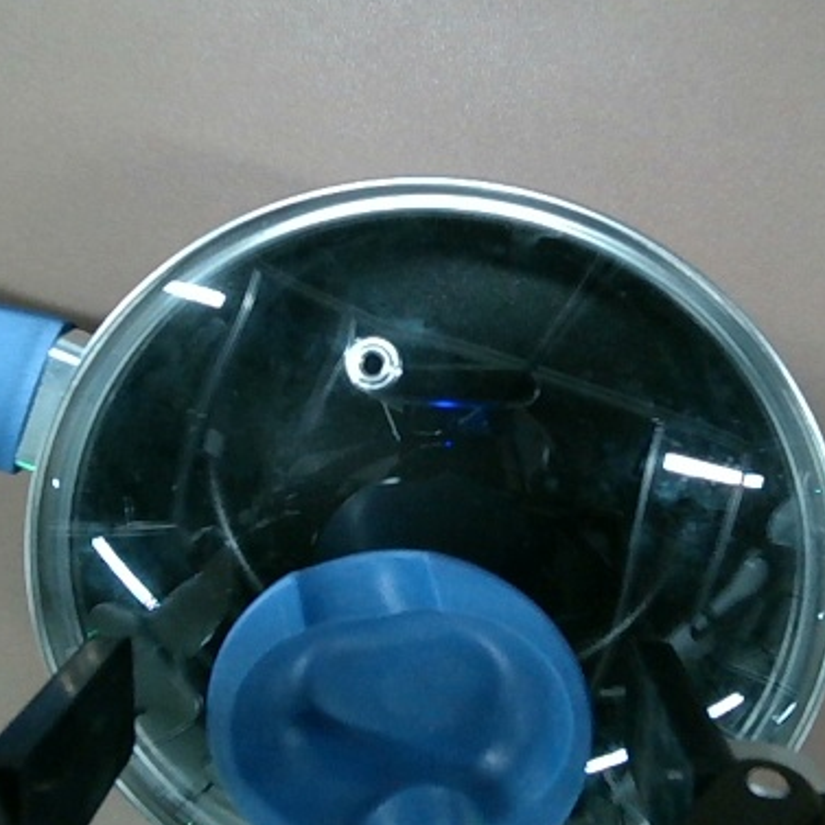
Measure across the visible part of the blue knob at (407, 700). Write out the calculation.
True span ≈ 6.3 cm
Opposite edges: (208, 700), (589, 700)
Span in pixels = 589 - 208 = 381 px
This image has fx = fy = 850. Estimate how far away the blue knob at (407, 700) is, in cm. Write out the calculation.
Depth = focal length × true span / span in pixels = 850 × 6.3 / 381 = 14.1 cm
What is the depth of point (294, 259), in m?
0.168
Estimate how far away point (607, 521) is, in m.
0.173
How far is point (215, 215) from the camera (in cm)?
25.1
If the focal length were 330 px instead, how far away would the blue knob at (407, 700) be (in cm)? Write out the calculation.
Depth = focal length × true span / span in pixels = 330 × 6.3 / 381 = 5.5 cm
